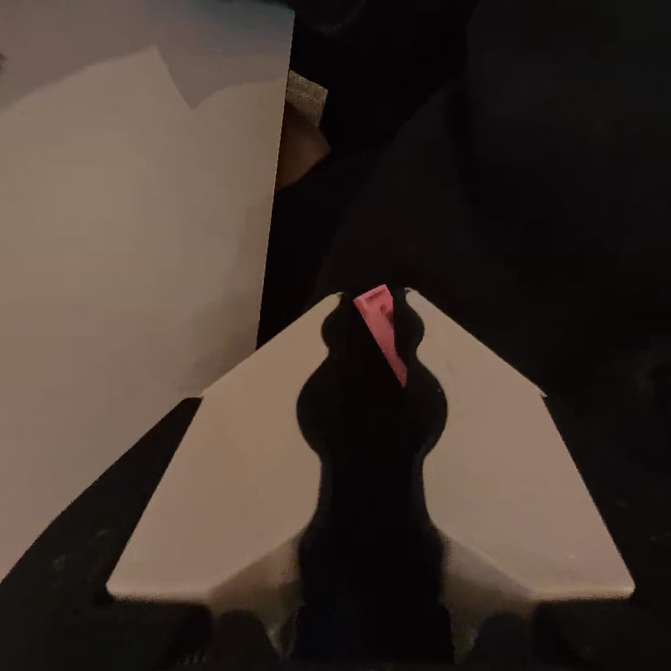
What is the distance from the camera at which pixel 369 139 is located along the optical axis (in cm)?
26.9

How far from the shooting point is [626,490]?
0.241 feet

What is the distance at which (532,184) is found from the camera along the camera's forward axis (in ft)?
0.497

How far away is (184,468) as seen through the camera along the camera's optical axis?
0.083 metres

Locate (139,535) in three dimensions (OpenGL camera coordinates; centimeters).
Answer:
(-2.6, -2.7, -7.2)

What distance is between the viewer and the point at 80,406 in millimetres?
156

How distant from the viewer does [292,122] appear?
251 millimetres

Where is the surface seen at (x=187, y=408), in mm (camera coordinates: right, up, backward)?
(-25, -13, -95)

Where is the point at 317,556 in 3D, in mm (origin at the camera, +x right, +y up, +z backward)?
(-2, -30, -71)

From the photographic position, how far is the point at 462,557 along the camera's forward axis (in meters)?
0.067

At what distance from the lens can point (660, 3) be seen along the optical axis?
12.2cm

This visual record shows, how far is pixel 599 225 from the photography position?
133 millimetres
